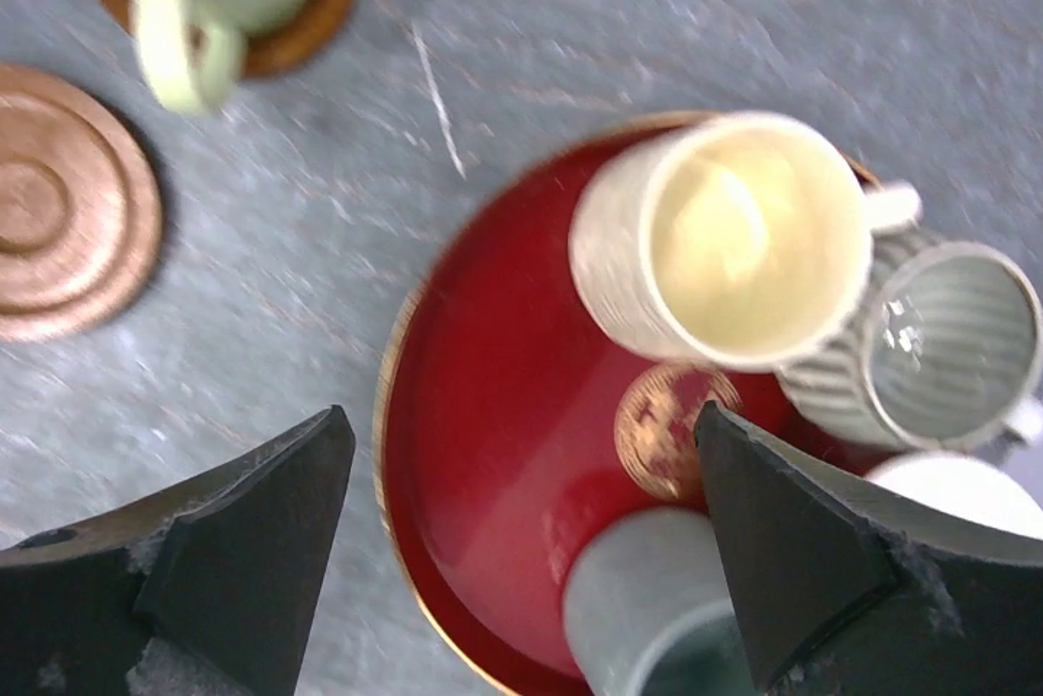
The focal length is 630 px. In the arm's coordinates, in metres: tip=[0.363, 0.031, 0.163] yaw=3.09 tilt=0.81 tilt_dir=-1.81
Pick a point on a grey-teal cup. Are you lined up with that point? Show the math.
Grey-teal cup: pixel (923, 380)
Spot straight below the gripper: (466, 355)
Offset right in the image ~ 0.221 m
Offset up in the image ~ -0.014 m
Image right, in the arm's axes = (cos(yaw), sin(yaw)) = (cos(3.09), sin(3.09)) = (-0.999, 0.052)
Image up, in the arm's axes = (-sin(yaw), cos(yaw)) = (-0.052, -0.999)
Move = offset right * image right + offset up * image up = 0.221 * (-0.999, 0.052) + (-0.014) * (-0.052, -0.999) = (-0.220, 0.025) m
Target = tip + move = (0.363, 0.031) + (-0.220, 0.025) = (0.143, 0.056) m
Length of the move = sqrt((-0.220)**2 + 0.025**2) = 0.221 m
Lined up (within 0.02 m)? 0.221 >= 0.02, so no
